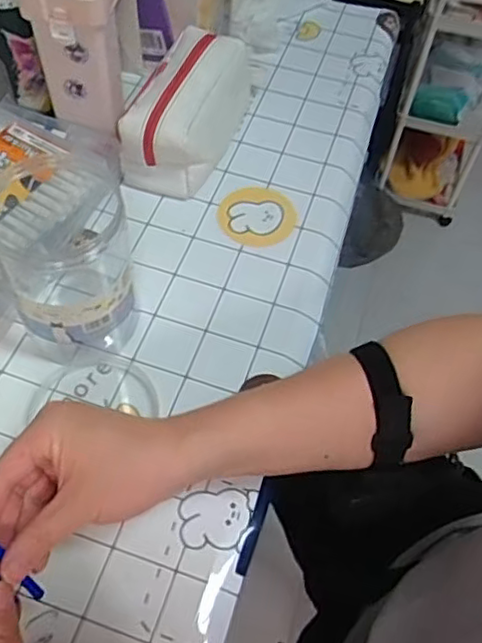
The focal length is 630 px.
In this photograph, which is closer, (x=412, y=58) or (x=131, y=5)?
(x=131, y=5)

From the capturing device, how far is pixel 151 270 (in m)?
0.60

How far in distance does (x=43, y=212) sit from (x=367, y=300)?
1509 mm

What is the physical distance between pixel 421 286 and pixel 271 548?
3.799 feet

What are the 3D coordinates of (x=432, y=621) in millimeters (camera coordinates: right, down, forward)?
(123, 192, 412)

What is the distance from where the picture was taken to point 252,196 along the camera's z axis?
26.02 inches

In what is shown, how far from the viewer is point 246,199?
65.7 cm

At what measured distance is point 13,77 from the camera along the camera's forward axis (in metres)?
0.66

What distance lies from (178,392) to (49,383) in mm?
109

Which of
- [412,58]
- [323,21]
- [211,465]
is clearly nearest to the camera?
[211,465]

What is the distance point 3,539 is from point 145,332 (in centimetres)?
21.5

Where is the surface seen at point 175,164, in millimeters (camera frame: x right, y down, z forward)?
(-66, -158, 623)

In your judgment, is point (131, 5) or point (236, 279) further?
point (131, 5)

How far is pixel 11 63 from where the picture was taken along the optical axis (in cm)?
64.0

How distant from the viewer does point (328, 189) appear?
681 millimetres

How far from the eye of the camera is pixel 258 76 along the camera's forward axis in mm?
750

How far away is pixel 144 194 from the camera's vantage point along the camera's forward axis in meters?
0.65

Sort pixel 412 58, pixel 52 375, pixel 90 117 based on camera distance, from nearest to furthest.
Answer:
pixel 52 375 < pixel 90 117 < pixel 412 58

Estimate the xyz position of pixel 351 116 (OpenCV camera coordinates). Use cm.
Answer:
(13.3, -24.7, 74.8)

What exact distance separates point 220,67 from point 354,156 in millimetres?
182

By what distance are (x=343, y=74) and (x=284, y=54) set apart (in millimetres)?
82

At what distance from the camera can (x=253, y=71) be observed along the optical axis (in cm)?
72.6
